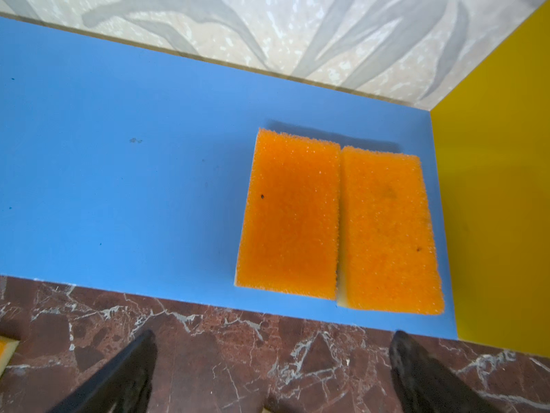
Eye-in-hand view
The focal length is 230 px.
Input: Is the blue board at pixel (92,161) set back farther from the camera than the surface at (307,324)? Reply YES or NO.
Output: NO.
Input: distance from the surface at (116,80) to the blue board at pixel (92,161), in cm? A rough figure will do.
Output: 8cm.
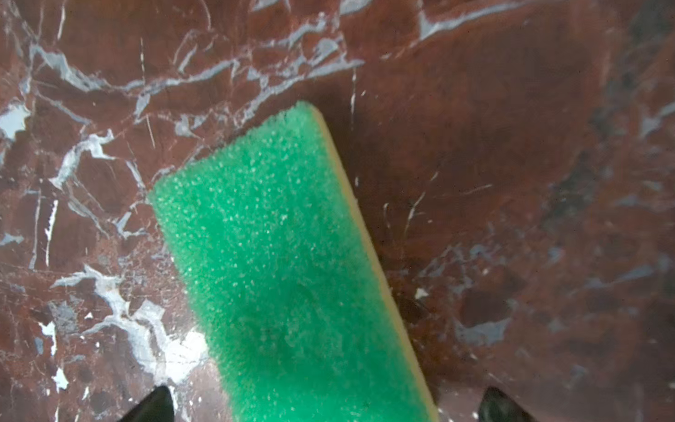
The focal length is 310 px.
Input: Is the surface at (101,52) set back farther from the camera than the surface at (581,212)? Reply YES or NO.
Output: YES.
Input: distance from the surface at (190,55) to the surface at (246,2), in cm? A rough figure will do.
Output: 3cm.
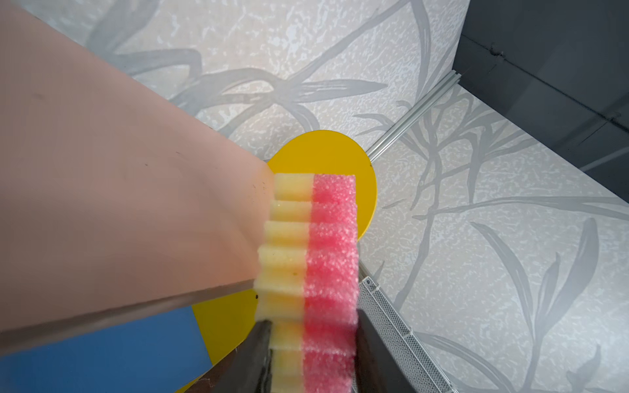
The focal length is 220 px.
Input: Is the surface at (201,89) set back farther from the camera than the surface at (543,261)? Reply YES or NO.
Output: NO.
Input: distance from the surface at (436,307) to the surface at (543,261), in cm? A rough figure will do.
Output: 27cm.
